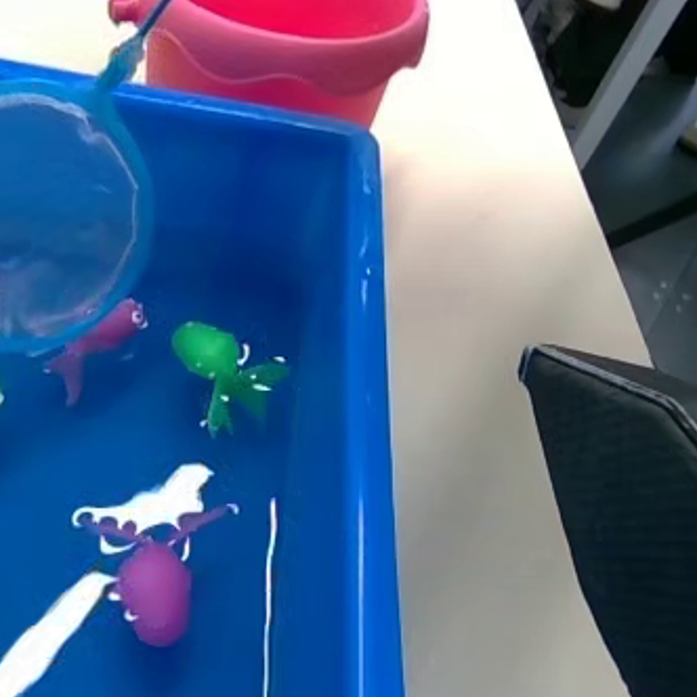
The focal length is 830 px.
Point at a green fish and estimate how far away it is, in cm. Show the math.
Location: (206, 349)
Edges: (218, 329), (255, 417)
Size in the image = √((255 - 218)² + (417 - 329)²) = 95 px
Physical size ≈ 2.9 cm
Depth = focal length · physical size / size in the image = 830 · 2.9 / 95 = 25.3 cm
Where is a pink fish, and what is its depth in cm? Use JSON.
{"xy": [68, 364], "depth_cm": 24.8}
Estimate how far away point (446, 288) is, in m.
0.337
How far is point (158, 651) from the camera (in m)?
0.195
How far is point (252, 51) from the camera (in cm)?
27.9
